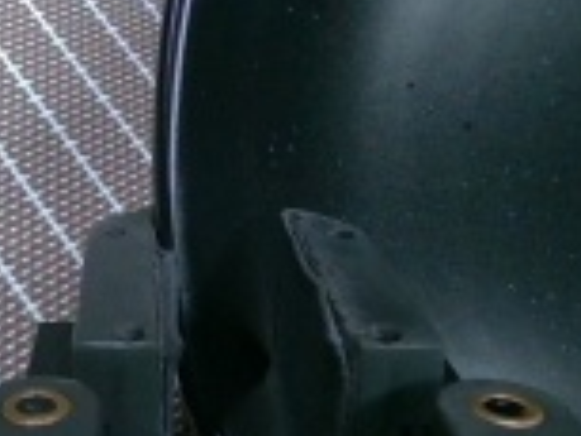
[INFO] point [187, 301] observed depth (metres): 0.102
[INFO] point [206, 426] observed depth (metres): 0.098
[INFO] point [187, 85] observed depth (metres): 0.110
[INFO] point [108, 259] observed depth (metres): 0.092
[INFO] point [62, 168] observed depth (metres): 0.147
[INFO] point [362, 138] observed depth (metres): 0.142
